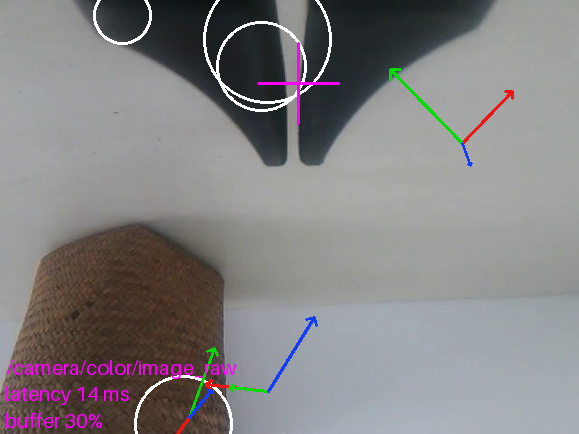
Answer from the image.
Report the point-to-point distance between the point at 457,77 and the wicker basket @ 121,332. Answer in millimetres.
363 mm.

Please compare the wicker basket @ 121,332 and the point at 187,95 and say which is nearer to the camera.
The point at 187,95.

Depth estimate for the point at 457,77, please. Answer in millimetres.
336 mm.

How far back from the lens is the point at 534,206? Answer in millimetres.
486 mm.

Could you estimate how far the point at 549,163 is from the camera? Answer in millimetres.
425 mm.

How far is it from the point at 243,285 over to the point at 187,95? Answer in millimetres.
339 mm.

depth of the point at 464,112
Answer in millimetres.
367 mm.

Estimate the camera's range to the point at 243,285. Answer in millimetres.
630 mm.

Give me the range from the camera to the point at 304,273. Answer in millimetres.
605 mm.

